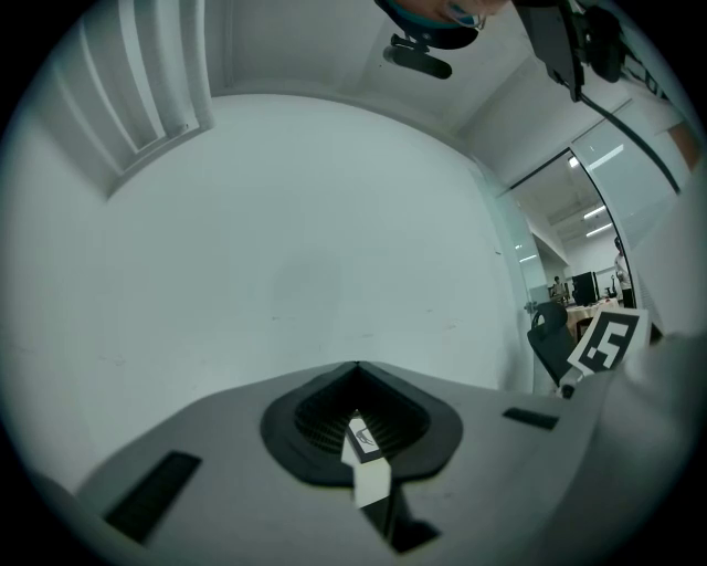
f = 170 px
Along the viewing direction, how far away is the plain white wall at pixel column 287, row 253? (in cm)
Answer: The depth of the plain white wall at pixel column 287, row 253 is 49.4 cm.
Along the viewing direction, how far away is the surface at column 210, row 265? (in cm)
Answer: The depth of the surface at column 210, row 265 is 40.8 cm.
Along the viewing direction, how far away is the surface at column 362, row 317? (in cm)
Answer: The depth of the surface at column 362, row 317 is 52.0 cm.
